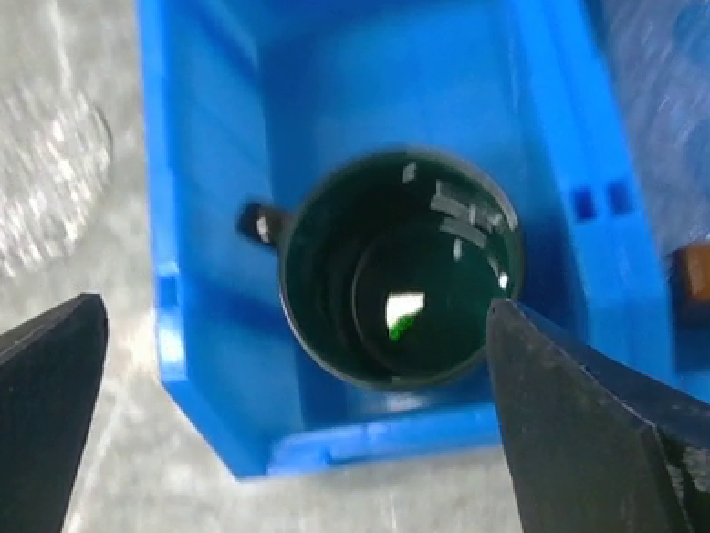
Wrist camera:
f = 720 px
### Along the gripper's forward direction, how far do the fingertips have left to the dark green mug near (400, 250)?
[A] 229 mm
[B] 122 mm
B

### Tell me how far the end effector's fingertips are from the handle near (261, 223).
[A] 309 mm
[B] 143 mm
B

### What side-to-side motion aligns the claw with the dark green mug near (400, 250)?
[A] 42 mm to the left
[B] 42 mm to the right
B

